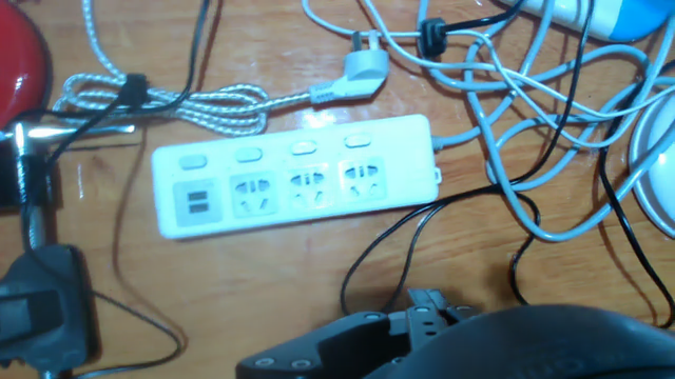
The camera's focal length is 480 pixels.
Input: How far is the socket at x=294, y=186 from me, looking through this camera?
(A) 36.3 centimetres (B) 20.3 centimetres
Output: A
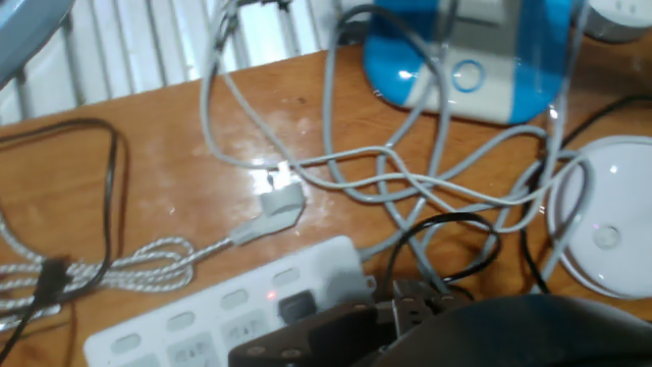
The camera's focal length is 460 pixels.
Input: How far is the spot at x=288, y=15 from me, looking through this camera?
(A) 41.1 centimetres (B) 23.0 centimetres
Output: A
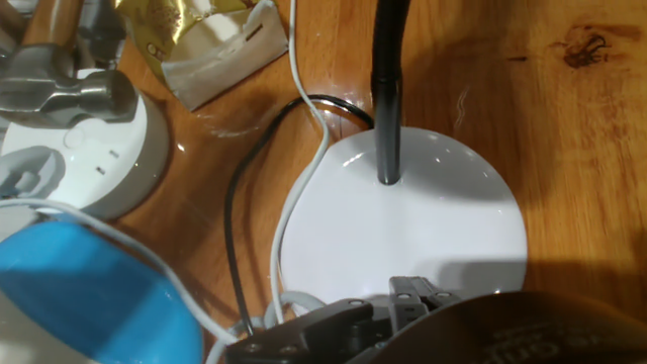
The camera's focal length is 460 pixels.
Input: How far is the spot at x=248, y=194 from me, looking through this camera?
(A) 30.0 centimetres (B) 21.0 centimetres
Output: A
